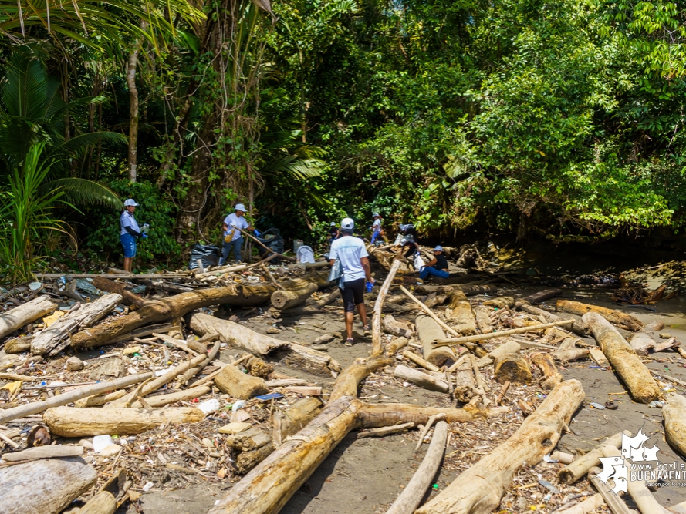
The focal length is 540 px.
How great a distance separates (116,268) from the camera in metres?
10.6

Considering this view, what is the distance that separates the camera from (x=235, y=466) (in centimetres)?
412

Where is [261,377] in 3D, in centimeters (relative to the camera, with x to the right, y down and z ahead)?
(-88, 131, 586)

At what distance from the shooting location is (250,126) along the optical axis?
1259cm

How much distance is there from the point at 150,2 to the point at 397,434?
6354 millimetres

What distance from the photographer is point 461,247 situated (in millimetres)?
17444

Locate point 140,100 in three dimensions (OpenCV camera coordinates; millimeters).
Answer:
(-4522, -3504, 12013)

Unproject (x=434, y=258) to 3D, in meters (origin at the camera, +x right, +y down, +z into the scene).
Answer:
(2.11, 0.03, 12.39)

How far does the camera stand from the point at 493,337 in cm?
738

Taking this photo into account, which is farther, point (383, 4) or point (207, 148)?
point (383, 4)

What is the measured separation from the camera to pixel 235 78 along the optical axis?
475 inches

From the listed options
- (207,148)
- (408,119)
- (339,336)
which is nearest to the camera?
(339,336)

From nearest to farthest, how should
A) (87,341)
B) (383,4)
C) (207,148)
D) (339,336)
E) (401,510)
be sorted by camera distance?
(401,510), (87,341), (339,336), (207,148), (383,4)

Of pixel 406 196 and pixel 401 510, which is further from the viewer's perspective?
pixel 406 196

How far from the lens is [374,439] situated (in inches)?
191

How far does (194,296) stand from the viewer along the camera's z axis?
7640 millimetres

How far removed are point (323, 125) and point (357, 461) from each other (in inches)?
551

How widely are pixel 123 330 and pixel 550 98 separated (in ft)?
29.5

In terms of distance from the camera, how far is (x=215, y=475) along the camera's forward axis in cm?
405

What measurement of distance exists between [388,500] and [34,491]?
2.36 m

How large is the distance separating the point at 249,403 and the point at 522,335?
191 inches

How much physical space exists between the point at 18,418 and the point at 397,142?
36.9 ft

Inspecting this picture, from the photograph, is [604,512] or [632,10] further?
[632,10]
